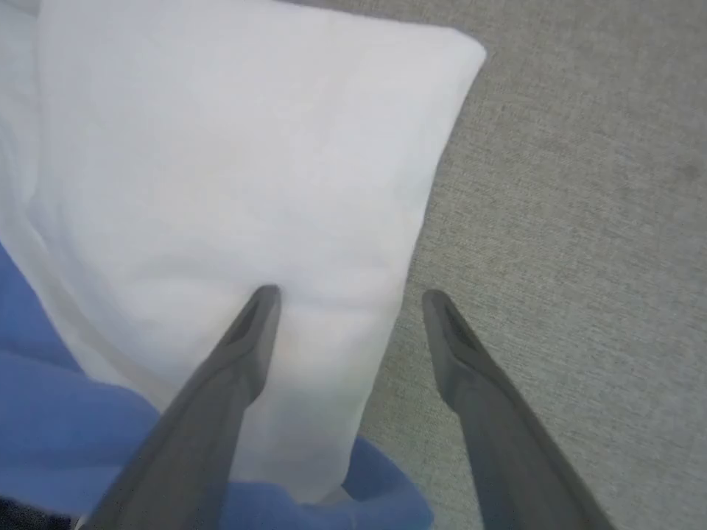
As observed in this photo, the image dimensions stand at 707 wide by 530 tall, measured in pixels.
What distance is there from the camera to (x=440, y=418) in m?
0.132

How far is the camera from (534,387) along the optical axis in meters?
0.131

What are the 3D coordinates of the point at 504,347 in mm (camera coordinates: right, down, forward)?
(54, 29, 132)

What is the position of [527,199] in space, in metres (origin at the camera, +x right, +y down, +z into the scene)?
(0.063, -0.023, 0.134)

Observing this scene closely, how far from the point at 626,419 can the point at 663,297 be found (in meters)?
0.046

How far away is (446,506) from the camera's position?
13.2 cm

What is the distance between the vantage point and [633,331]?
5.16 inches

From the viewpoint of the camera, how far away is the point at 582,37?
0.138m

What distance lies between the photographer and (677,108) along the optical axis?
0.136 metres

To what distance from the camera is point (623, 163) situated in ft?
0.440

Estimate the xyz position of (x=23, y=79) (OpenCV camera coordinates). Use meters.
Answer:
(-0.147, -0.082, 0.149)

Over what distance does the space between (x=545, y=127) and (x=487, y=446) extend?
11.6 cm

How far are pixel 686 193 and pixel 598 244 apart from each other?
38 millimetres

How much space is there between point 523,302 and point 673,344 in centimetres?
5.5

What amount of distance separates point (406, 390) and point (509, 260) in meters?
0.060

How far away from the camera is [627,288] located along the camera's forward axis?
0.432 feet

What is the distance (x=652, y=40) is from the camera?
0.138 meters

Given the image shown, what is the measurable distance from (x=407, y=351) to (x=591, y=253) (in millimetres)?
74
